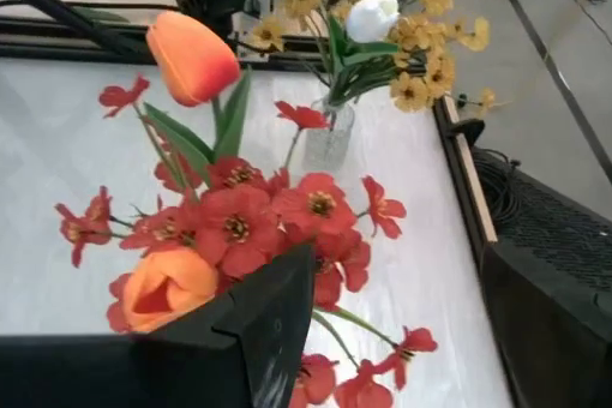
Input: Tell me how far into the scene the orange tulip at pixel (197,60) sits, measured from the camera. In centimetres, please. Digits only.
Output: 17.8
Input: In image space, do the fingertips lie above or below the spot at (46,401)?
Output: above
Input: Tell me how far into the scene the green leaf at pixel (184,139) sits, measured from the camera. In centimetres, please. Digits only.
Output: 20.7
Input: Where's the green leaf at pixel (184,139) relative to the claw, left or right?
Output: left
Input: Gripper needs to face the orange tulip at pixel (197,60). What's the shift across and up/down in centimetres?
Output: 8.8 to the left / 5.1 up
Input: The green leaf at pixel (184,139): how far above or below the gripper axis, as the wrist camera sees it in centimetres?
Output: 1.0 up
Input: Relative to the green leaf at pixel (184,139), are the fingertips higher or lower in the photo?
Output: lower
